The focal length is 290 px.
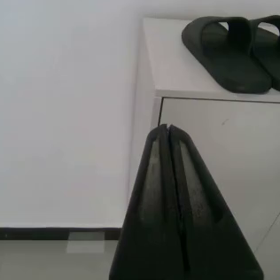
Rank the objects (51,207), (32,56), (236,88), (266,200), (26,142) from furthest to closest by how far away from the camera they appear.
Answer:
(51,207) > (26,142) > (32,56) > (266,200) > (236,88)

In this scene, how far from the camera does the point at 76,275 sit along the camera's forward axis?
2.746ft

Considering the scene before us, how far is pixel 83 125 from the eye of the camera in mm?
652

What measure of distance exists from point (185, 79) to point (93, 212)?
0.62 m

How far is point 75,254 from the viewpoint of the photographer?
87.7 centimetres

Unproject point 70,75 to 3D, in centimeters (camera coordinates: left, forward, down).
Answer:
(14.0, 58.2, -12.9)

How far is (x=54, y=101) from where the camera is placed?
613 mm

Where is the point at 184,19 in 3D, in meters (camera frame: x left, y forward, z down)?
(-0.083, 0.537, -0.223)

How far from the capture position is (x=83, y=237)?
905 mm

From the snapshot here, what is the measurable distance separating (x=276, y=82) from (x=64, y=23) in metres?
0.38

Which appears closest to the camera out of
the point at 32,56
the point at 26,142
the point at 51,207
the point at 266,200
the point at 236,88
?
the point at 236,88

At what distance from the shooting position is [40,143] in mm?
677

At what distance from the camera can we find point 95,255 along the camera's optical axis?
88.0cm

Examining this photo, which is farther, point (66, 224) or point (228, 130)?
point (66, 224)

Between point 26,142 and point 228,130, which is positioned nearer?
point 228,130

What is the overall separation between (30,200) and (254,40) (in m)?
0.68

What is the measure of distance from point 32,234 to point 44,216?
0.293 feet

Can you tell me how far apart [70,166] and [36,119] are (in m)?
0.15

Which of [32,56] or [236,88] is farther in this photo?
[32,56]

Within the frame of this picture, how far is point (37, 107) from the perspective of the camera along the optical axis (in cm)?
61.9

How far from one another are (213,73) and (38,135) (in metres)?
0.46

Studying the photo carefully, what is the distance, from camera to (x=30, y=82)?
585 mm

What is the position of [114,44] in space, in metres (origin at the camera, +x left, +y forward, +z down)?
(0.048, 0.549, -0.180)
